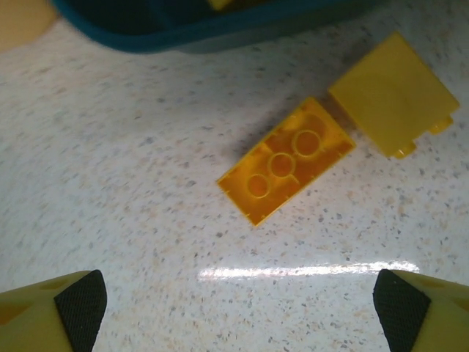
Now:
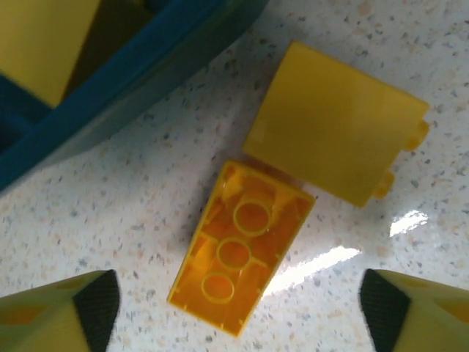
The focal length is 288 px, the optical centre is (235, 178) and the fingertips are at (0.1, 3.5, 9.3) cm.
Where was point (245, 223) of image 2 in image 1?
[300, 146]
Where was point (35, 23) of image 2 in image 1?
out of view
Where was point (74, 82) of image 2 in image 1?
[235, 0]
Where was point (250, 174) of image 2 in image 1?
[320, 113]
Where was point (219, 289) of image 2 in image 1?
[257, 188]
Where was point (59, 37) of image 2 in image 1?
out of view
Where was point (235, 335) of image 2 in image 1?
[254, 224]
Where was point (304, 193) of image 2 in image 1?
[350, 139]
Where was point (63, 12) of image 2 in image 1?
out of view
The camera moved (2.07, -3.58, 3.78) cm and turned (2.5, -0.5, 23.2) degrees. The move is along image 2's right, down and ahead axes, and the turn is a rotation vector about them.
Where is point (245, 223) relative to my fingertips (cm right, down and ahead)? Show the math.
Same point in image 1: (300, 146)
Lens distortion: small
Without the rotation = (300, 146) rotated by (-2.5, 0.5, -23.2) degrees = (287, 135)
Disparity in y = 135 - 223 = -88 px
Pixels from centre = 135 - 178 = -43 px
Depth = (focal length * move down - pixels from centre * move ahead) / disparity = (288 * (-3.58) - (-43) * 3.78) / (-88) = (-1031.04 - (-162.54)) / (-88) = -868.5 / (-88) = 9.9 cm
Right of the camera = (x - centre x) * depth / focal length = (245 - 235) * 9.9 / 288 = 0.3 cm
Down from the camera = (y - centre y) * depth / focal length = (223 - 178) * 9.9 / 288 = 1.5 cm
Offset = (right, down, depth) - fingertips = (0.3, 1.5, 9.9) - (0.1, 3.5, 9.3) = (0.2, -2.0, 0.6) cm
Between the fingers? maybe
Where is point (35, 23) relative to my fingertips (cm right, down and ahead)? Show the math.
Same point in image 1: out of view, so can't triangulate
Depth by eye: about 8.1 cm
Right of the camera = (x - centre x) * depth / focal length = (35 - 235) * 8.1 / 288 = -5.6 cm
Down from the camera = (y - centre y) * depth / focal length = (23 - 178) * 8.1 / 288 = -4.4 cm
Offset = (right, down, depth) - fingertips = (-5.6, -4.4, 8.1) - (0.1, 3.5, 9.3) = (-5.7, -7.9, -1.2) cm
Between the fingers? no
